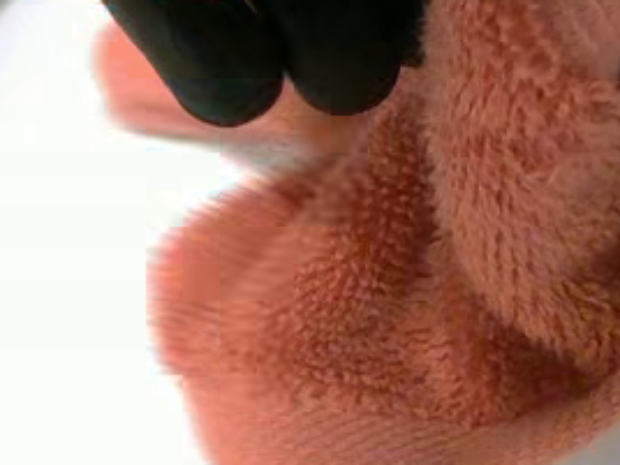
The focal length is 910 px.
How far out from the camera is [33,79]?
0.46m

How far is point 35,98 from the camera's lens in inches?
17.42

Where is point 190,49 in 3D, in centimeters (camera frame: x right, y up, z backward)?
(-1.5, 2.4, -11.9)

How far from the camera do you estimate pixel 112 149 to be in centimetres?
34.7

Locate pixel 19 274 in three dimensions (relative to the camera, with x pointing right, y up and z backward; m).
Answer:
(-0.103, -0.014, -0.350)

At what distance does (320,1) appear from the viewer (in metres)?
0.12

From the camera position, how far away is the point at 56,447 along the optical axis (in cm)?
27.1

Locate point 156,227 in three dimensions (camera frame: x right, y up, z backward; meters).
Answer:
(-0.046, 0.002, -0.291)

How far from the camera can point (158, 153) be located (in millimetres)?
316

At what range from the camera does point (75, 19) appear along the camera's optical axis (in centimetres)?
46.1

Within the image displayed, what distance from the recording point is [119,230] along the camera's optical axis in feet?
1.01

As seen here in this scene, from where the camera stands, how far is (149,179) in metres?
0.31
